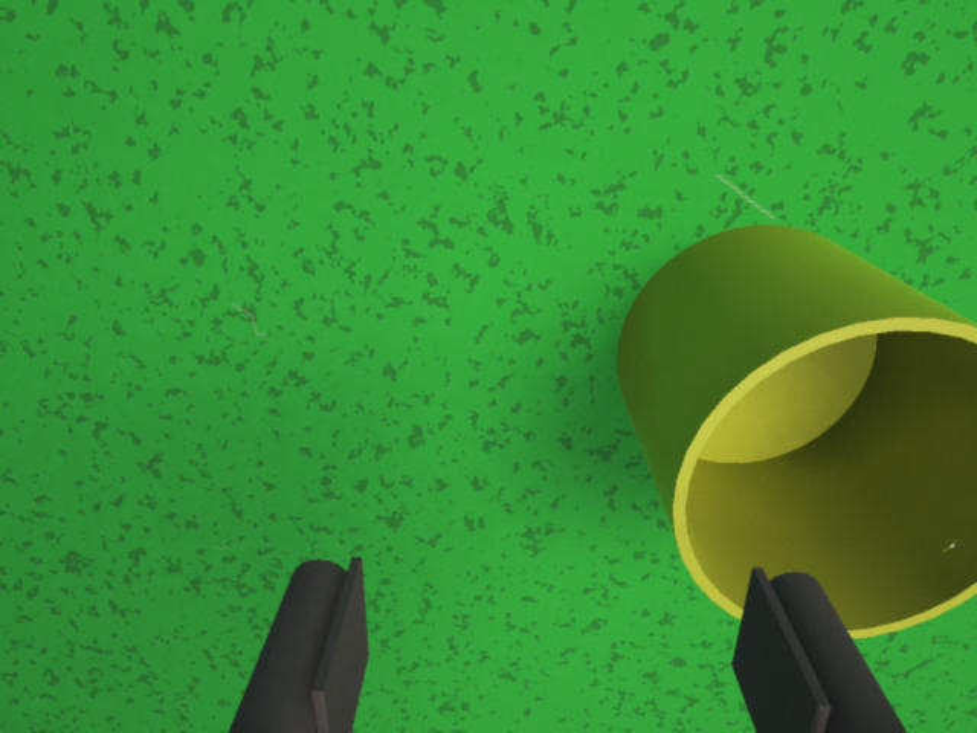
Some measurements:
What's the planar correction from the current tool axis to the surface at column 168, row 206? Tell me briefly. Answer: About 118 millimetres to the left and 38 millimetres up.
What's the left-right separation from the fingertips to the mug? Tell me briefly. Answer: For the mug: 106 millimetres to the right.
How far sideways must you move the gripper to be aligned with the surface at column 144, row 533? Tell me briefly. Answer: Should be 153 millimetres to the left.
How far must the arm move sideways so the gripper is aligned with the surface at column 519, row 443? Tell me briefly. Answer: For the surface at column 519, row 443: 2 millimetres to the left.
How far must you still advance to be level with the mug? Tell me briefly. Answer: 137 millimetres ahead.
